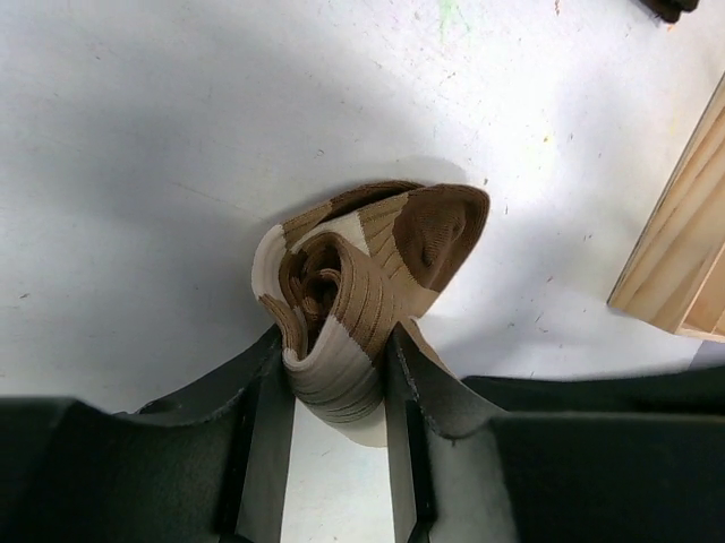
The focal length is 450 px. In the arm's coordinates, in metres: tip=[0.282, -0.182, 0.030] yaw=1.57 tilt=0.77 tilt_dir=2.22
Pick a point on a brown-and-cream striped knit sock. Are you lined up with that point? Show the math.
Brown-and-cream striped knit sock: pixel (358, 265)
Spot straight below the gripper: (308, 300)
Gap right in the picture ≈ 0.000 m
Gap up in the picture ≈ 0.026 m
Picture right, in the arm's axes = (cos(yaw), sin(yaw)) = (cos(1.57), sin(1.57)) = (0.001, 1.000)
Picture up, in the arm's axes = (-sin(yaw), cos(yaw)) = (-1.000, 0.001)
Move = gap right × picture right + gap up × picture up = 0.000 × (0.001, 1.000) + 0.026 × (-1.000, 0.001) = (-0.026, 0.000) m
New position = tip + move = (0.282, -0.182) + (-0.026, 0.000) = (0.256, -0.182) m
Length of the move = √((-0.026)² + 0.000²) = 0.026 m
Lined up (within 0.02 m)? 0.026 ≥ 0.02, so no
